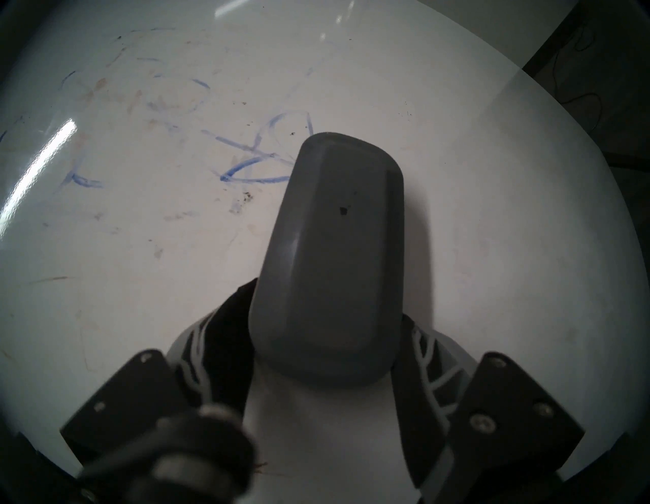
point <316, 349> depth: 82 millimetres.
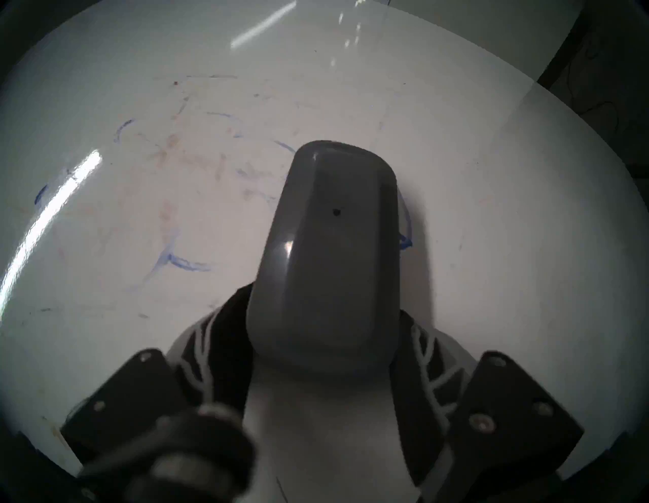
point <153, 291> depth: 104 millimetres.
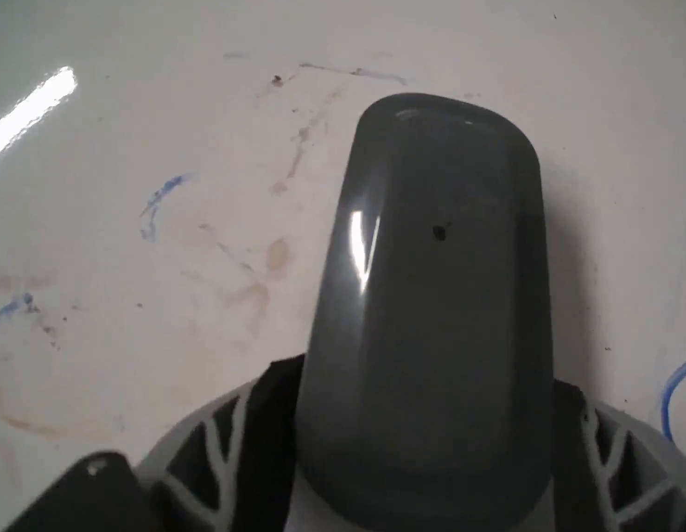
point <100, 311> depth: 125 millimetres.
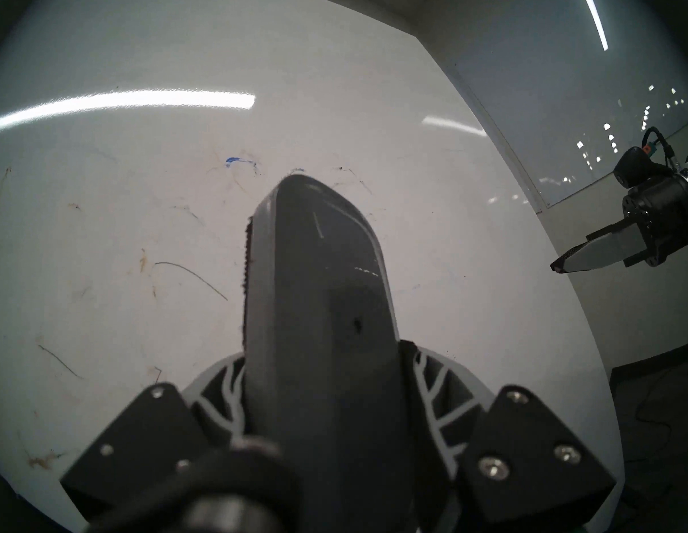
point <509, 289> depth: 451 millimetres.
